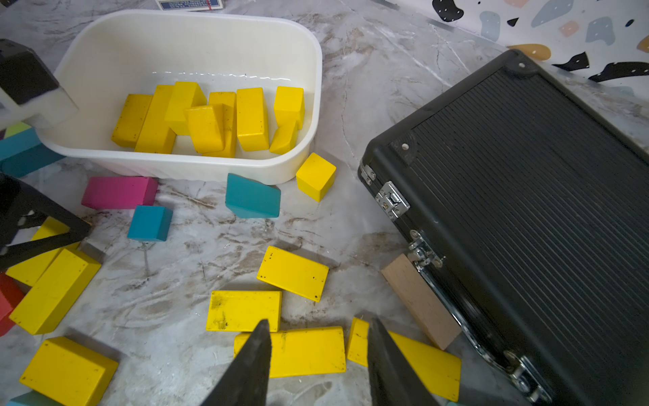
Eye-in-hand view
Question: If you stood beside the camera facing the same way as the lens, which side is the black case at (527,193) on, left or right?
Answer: Right

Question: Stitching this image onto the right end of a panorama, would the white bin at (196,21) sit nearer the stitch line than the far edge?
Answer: Yes

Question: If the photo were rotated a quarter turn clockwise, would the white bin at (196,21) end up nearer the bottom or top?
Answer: Top

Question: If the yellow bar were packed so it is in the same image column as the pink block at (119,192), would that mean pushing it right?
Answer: No

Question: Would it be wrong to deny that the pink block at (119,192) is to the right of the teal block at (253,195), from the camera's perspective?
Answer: No

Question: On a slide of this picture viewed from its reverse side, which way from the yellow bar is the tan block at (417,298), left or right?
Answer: Left

